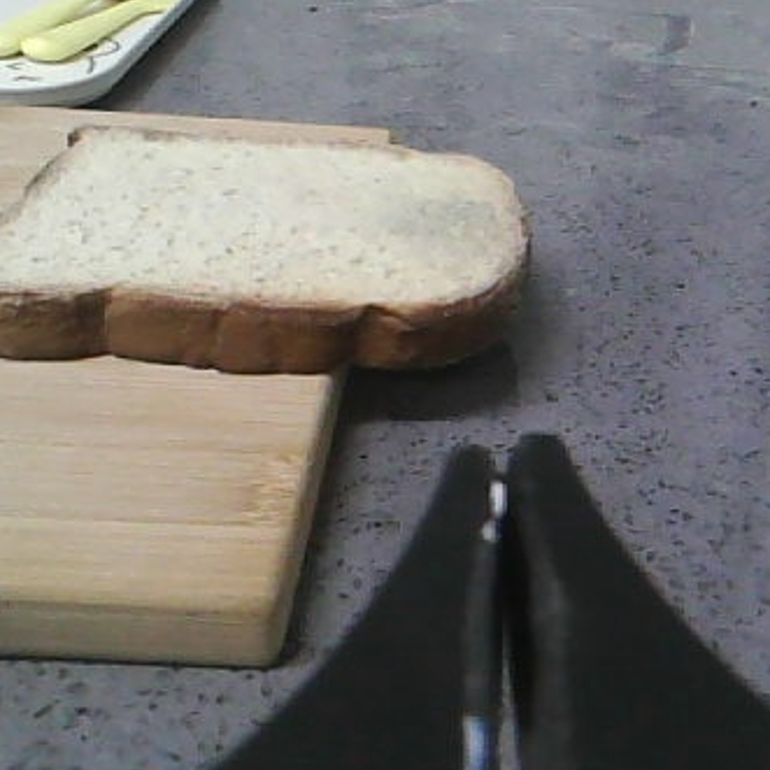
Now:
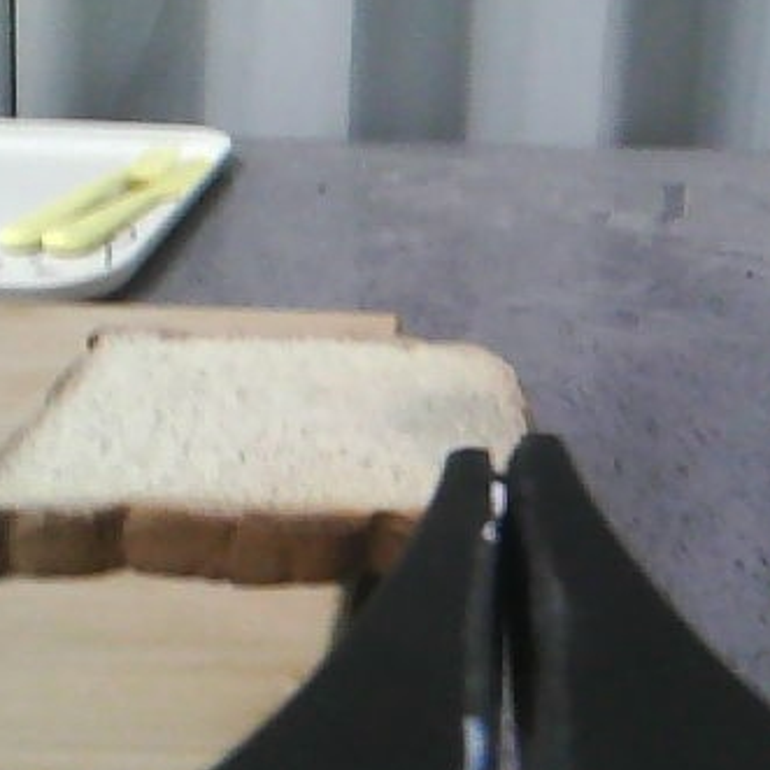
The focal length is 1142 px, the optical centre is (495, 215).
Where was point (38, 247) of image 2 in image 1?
[17, 53]
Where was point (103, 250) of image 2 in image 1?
[85, 57]
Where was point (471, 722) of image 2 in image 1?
on the gripper
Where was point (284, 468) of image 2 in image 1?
[271, 261]
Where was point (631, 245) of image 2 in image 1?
[632, 74]
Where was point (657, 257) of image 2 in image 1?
[658, 85]
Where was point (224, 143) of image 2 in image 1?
out of view
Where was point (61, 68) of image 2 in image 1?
out of view
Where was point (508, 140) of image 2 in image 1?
out of view
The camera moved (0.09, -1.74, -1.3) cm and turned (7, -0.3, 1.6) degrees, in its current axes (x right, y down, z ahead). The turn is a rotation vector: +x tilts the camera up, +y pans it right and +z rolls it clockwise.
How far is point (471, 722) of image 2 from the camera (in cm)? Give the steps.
Same point in image 1: it moves with the camera, so can't triangulate
Estimated depth: about 6.8 cm
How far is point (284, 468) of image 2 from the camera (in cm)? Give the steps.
Same point in image 1: (271, 261)
Lens distortion: small
With the camera's turn undone = (271, 261) rotated by (-7, 0.3, -1.6) degrees = (278, 408)
Shift in y = 408 - 468 = -60 px
Pixels from centre = 408 - 215 = 193 px
Depth = (focal length * move down - pixels from centre * move ahead) / shift = (1142 * (-1.74) - 193 * (-1.3)) / (-60) = (-1987.08 - (-250.9)) / (-60) = -1736.18 / (-60) = 28.9 cm
